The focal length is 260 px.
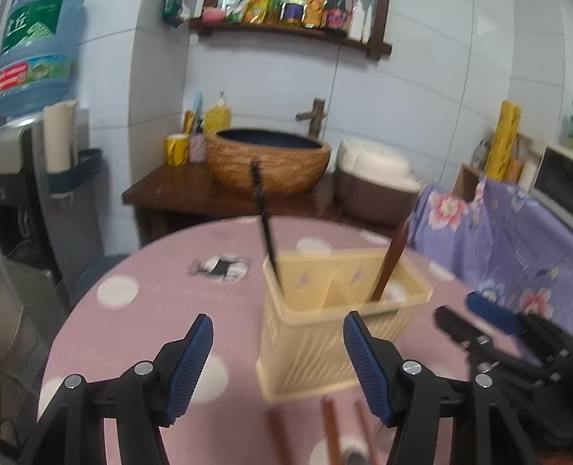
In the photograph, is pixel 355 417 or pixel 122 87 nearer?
pixel 355 417

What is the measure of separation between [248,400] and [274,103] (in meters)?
0.993

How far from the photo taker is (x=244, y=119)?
0.980 metres

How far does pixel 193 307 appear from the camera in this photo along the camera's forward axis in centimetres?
34.7

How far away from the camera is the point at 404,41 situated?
779mm

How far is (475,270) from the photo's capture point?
0.664 metres

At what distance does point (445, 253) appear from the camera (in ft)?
2.121

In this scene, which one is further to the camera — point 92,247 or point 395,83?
point 395,83

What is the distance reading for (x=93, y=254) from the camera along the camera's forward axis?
2.414ft

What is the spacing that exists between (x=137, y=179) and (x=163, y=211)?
16.4 cm

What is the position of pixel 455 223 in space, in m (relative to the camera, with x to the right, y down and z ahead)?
(0.488, -0.034, 0.642)

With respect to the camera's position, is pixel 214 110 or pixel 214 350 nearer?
pixel 214 350

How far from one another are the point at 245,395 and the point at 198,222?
615 mm

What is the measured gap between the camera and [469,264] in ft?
2.144

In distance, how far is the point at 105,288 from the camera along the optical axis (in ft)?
1.106

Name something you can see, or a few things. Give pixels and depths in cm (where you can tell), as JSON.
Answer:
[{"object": "cream two-compartment utensil basket", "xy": [312, 347], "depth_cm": 19.4}, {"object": "pink polka-dot round table", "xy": [141, 329], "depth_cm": 29.3}, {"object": "woven basin", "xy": [269, 163], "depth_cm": 63.6}, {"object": "water dispenser", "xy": [38, 49]}, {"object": "black-handled utensil", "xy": [262, 215]}]

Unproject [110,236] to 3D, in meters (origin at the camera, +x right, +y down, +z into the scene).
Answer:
(-0.626, 0.003, 0.783)

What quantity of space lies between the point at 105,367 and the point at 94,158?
0.576 m
